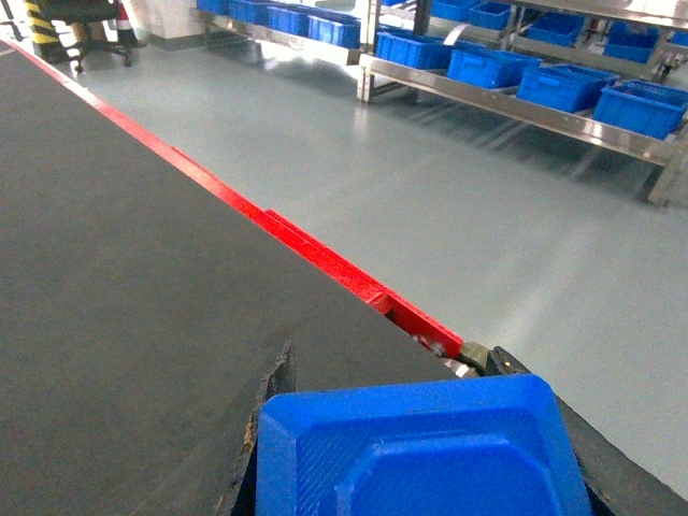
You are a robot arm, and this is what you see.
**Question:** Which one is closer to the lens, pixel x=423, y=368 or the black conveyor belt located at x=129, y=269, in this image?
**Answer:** pixel x=423, y=368

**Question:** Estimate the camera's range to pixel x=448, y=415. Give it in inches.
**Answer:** ~2.5 inches

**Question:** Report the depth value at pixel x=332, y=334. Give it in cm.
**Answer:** ~44.2 centimetres

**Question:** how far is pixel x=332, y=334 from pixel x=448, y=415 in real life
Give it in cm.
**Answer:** ~38.3 centimetres

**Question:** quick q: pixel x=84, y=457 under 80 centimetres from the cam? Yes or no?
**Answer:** yes

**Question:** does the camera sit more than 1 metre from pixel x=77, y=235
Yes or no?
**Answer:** no

